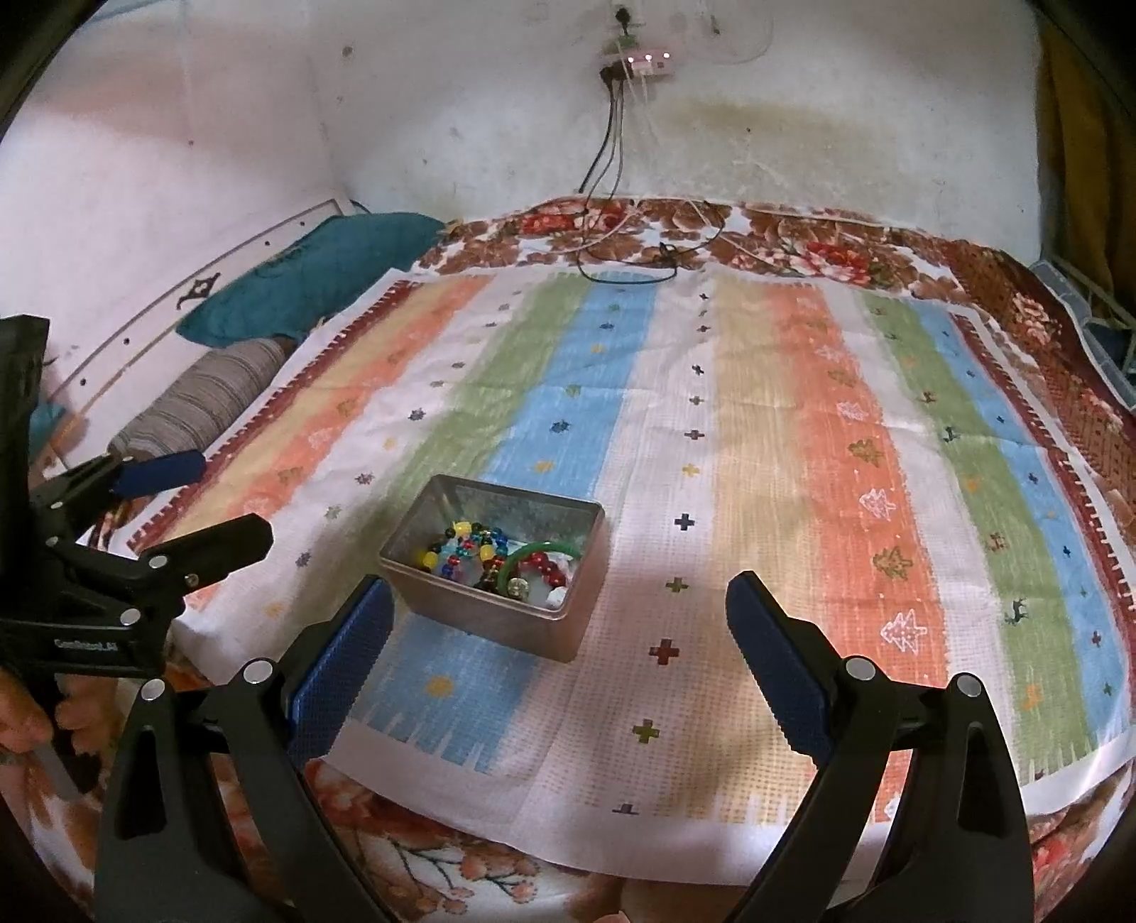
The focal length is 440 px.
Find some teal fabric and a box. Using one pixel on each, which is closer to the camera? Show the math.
Teal fabric: at (329, 267), depth ≈ 79.7 cm
Box: at (526, 514), depth ≈ 32.9 cm
Compare the depths: 32.9 < 79.7
Closer: box
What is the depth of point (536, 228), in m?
0.97
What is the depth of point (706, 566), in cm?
31.4
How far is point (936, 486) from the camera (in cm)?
32.6
